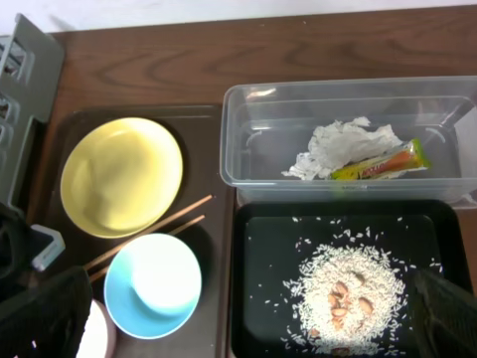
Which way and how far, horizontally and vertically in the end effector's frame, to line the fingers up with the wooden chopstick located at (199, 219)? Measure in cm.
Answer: left: 6.7 centimetres, then down: 16.9 centimetres
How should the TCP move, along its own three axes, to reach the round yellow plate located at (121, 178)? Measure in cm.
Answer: left: 19.0 centimetres, then down: 13.3 centimetres, then forward: 37.0 centimetres
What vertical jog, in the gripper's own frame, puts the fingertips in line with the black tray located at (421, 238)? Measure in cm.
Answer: down: 17.0 centimetres
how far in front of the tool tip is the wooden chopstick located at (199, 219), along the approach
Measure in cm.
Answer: approx. 31.4 centimetres
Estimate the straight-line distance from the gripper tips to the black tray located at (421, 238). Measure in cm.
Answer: approx. 39.0 centimetres
